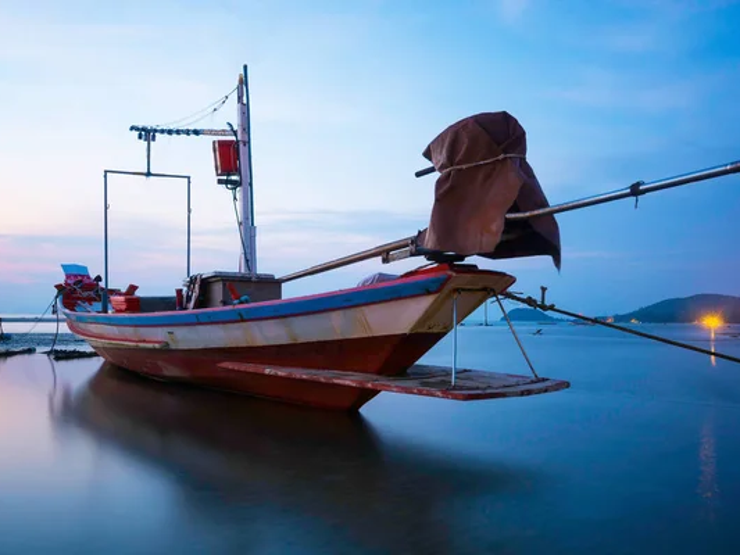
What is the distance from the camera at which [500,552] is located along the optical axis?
14.3 feet

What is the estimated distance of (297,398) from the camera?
29.7 feet

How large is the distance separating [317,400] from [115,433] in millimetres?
3155

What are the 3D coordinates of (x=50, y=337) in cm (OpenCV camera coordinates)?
(-2186, 414, 3795)

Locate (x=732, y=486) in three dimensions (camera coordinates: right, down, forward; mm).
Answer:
(4051, 2335, 6221)

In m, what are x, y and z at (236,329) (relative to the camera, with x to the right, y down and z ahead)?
(-2.21, 0.86, 9.20)

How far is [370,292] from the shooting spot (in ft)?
24.0

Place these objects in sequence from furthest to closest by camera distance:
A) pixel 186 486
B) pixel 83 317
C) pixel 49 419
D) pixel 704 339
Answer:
pixel 704 339, pixel 83 317, pixel 49 419, pixel 186 486

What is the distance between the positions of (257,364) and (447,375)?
3.19 metres

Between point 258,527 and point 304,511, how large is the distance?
1.70ft

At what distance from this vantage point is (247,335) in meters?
9.02

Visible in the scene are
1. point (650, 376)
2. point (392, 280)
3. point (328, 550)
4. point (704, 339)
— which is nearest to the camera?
point (328, 550)

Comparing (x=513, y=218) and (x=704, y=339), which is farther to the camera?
(x=704, y=339)

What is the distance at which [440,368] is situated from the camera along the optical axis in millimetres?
8598

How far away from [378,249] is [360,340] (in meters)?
1.37

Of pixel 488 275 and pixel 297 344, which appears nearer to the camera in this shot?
pixel 488 275

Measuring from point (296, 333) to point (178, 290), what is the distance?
548cm

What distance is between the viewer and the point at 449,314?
737cm

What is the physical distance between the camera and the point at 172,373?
11.7m

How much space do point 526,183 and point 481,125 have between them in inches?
34.8

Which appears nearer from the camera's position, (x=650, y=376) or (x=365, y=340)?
(x=365, y=340)

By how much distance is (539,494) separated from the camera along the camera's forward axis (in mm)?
5701

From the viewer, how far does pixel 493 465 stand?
691cm
